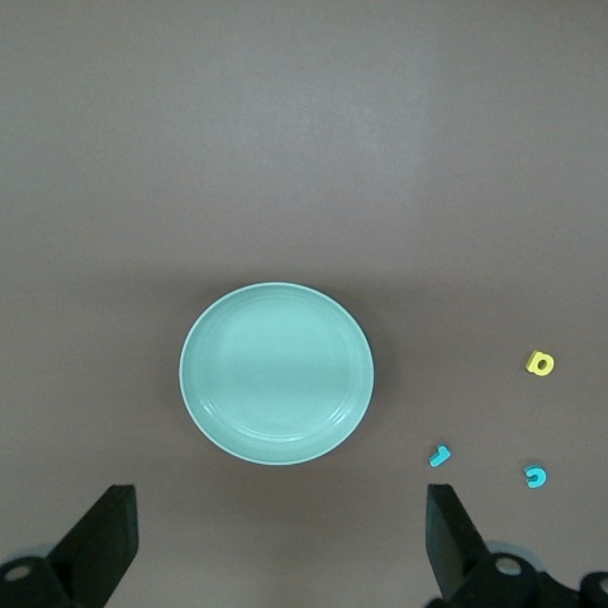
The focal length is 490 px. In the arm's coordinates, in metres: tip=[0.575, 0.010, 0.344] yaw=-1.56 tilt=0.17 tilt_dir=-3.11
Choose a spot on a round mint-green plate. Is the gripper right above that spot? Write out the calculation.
Round mint-green plate: at (275, 357)
Where the gripper would land: (301, 288)
Error right in the image ≈ -0.030 m
Error up in the image ≈ -0.079 m
Image right, in the arm's axes = (cos(yaw), sin(yaw)) = (cos(-1.56), sin(-1.56)) = (0.011, -1.000)
Image up, in the arm's axes = (-sin(yaw), cos(yaw)) = (1.000, 0.011)
Move = error right · image right + error up · image up = -0.030 · (0.011, -1.000) + (-0.079) · (1.000, 0.011) = (-0.079, 0.029) m
Goal = tip + move = (0.575, 0.010) + (-0.079, 0.029) = (0.496, 0.039) m
Length of the move = √((-0.079)² + 0.029²) = 0.084 m
Lined up (within 0.02 m)? 0.084 ≥ 0.02, so no
